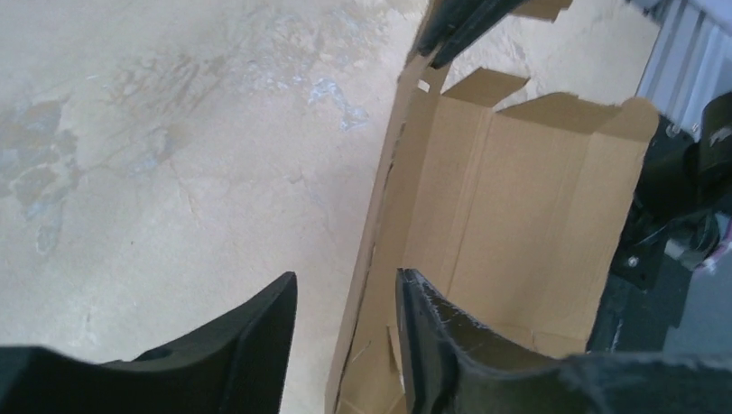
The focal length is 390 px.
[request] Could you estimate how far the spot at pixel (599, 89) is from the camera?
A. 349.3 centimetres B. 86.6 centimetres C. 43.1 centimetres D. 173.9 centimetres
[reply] C
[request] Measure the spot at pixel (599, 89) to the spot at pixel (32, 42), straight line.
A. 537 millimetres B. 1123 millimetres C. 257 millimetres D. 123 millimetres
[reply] A
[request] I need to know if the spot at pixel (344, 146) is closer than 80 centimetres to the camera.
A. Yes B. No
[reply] A
